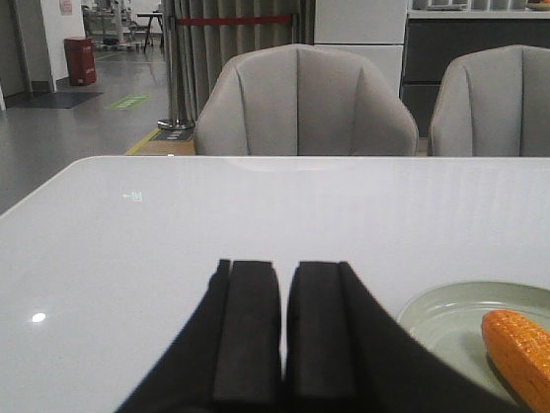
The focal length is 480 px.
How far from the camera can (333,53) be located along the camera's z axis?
112.6 cm

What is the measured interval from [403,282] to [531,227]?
0.739 feet

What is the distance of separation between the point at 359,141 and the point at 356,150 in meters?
0.022

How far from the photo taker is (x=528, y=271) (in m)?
0.507

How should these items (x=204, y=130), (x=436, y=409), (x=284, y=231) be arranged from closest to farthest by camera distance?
(x=436, y=409)
(x=284, y=231)
(x=204, y=130)

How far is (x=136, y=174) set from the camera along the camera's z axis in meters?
0.786

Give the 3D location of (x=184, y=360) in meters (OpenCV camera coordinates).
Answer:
(-0.015, 0.025, 0.080)

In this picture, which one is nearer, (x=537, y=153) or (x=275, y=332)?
(x=275, y=332)

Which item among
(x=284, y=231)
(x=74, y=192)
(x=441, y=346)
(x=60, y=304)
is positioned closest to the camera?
(x=441, y=346)

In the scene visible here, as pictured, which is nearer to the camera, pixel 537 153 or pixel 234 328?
pixel 234 328

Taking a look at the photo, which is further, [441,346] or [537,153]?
[537,153]

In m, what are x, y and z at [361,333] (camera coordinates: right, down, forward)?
(0.015, 0.022, 0.084)

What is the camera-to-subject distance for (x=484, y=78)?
1.105 m

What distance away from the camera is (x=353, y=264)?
1.726 ft

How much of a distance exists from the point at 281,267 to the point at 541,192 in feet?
1.430

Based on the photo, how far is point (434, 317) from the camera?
40.9 cm

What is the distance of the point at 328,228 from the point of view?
60.6 centimetres

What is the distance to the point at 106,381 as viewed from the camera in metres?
0.374

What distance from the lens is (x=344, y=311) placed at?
0.320 ft

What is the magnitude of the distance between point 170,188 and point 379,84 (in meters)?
0.575

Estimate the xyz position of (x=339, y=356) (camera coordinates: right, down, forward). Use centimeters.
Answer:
(1.1, 2.6, 8.6)

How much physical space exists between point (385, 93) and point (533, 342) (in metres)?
0.808
